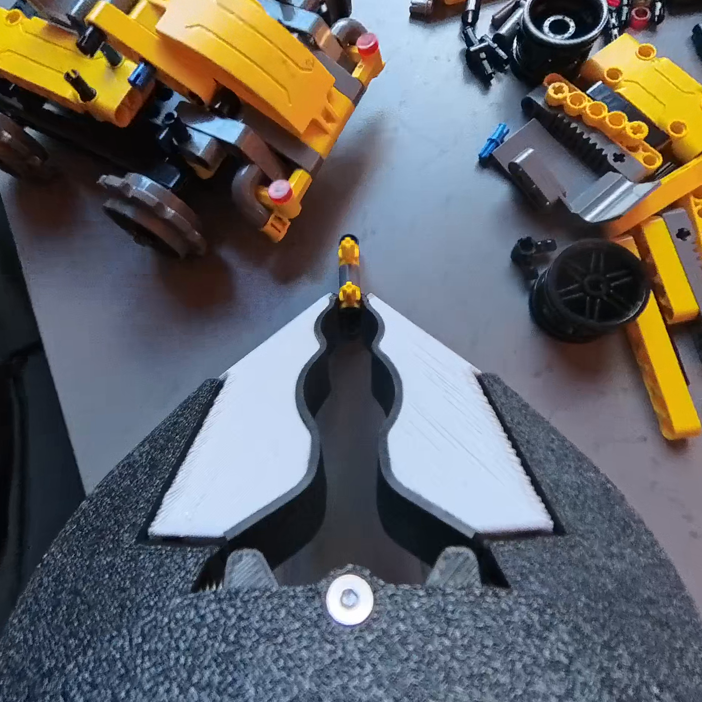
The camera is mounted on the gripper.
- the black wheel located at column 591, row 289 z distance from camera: 13.2 centimetres
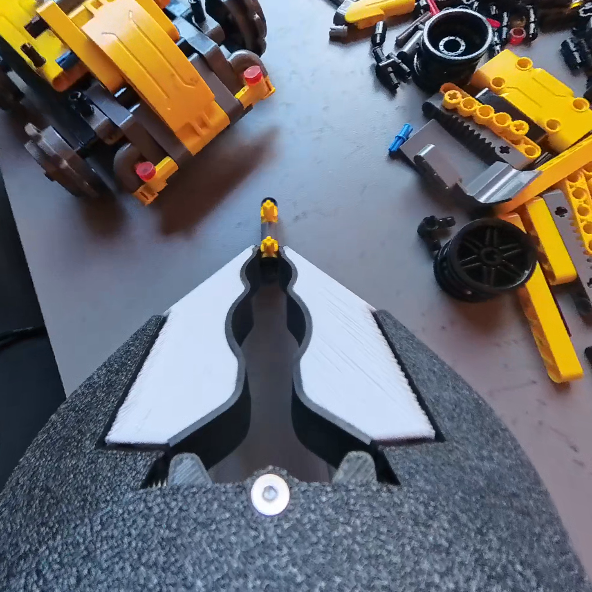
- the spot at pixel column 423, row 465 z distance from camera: 6.3 centimetres
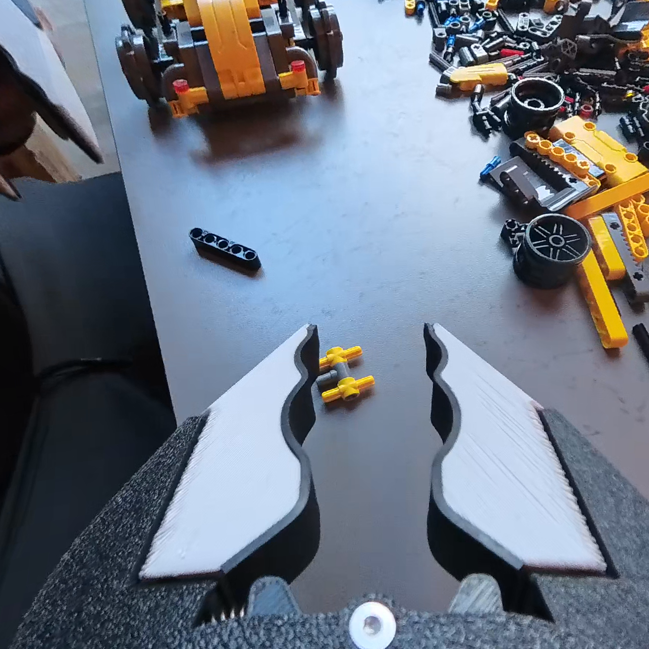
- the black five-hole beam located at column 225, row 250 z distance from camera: 21.3 centimetres
